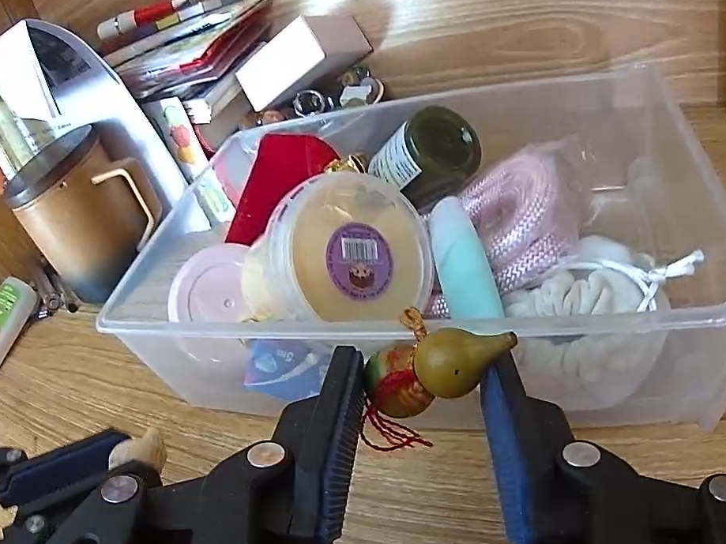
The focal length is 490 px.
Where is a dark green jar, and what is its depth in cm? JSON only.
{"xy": [432, 146], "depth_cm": 22.8}
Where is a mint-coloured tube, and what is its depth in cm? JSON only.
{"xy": [465, 262], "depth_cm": 17.3}
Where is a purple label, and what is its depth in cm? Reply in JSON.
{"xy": [346, 254], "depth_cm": 17.8}
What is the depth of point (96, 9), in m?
0.371
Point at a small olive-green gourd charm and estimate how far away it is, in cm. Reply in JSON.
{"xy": [458, 359], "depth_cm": 10.8}
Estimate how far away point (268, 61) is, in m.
0.309
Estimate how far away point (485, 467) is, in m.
0.178
